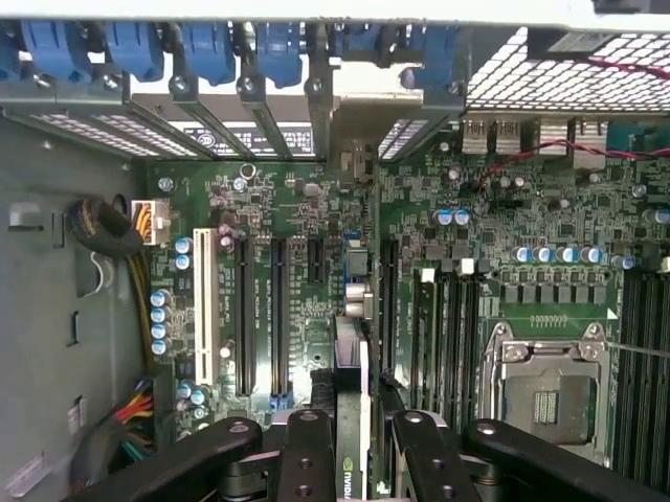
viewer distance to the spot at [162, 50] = 4.6 in.
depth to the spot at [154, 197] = 9.1 in.
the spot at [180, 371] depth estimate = 9.1 in.
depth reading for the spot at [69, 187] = 6.8 in.
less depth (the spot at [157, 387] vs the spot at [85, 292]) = The spot at [85, 292].
